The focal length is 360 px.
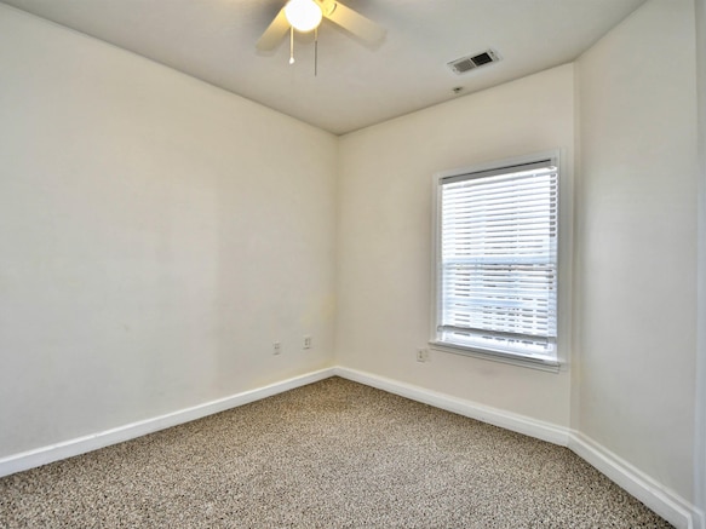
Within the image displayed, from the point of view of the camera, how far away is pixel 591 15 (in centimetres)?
210

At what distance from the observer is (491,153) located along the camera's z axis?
2.92 metres

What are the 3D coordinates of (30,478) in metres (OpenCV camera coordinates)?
(-1.78, 1.18, 1.92)

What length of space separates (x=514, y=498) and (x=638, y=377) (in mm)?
940

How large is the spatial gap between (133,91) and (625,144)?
123 inches

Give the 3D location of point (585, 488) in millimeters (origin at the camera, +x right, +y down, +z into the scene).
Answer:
(1269, 1227, 2032)

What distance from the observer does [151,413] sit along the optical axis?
2.54m

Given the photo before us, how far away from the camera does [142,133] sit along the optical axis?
8.18 ft

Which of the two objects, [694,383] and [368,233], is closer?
[694,383]

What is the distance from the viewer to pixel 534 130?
272cm

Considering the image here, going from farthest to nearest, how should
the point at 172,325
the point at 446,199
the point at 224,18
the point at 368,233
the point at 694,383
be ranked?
the point at 368,233
the point at 446,199
the point at 172,325
the point at 224,18
the point at 694,383

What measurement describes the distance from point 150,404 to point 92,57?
2366 mm

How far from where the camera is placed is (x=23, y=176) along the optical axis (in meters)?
2.02

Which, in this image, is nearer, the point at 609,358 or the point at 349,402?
the point at 609,358

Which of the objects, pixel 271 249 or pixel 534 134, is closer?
pixel 534 134

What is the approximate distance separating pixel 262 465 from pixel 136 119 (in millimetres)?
2441

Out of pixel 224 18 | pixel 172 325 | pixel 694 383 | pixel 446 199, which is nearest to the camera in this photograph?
pixel 694 383

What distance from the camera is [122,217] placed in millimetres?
2401

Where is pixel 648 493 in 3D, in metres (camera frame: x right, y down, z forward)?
(1.50, 1.17, 1.90)

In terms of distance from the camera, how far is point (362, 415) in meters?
2.93

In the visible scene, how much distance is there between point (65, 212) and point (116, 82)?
3.08 ft

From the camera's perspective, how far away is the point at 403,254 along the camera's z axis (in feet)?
11.3

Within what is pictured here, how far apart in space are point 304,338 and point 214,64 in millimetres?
2502
